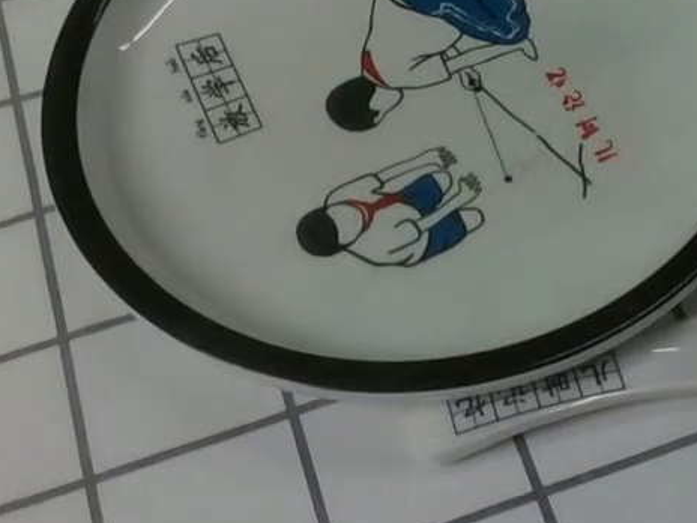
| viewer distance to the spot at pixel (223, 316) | 12.8 inches |
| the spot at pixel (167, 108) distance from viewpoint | 14.7 inches |
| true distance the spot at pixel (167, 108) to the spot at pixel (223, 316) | 2.9 inches |
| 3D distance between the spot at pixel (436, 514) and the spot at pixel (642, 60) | 5.3 inches |
